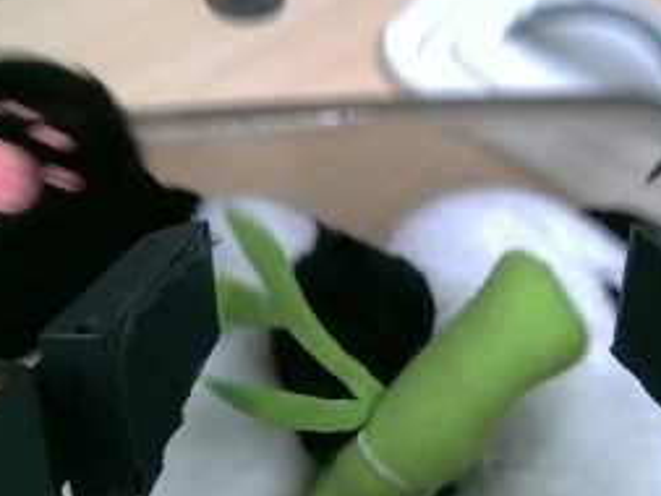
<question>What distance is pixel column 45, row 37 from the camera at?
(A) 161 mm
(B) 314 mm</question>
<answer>B</answer>
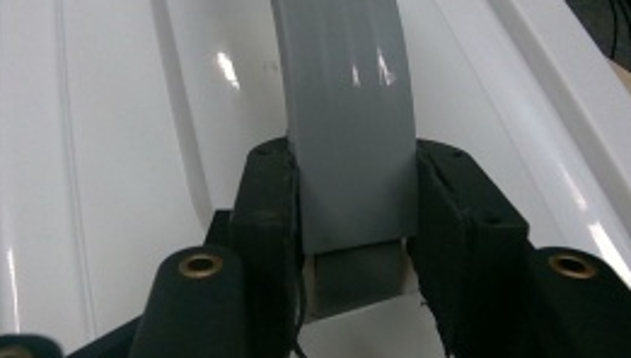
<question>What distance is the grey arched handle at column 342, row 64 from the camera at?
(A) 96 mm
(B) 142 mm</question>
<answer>A</answer>
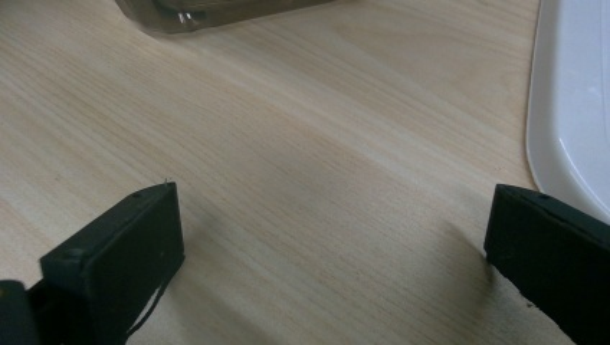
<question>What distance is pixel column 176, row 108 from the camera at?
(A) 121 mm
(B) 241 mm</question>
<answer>A</answer>
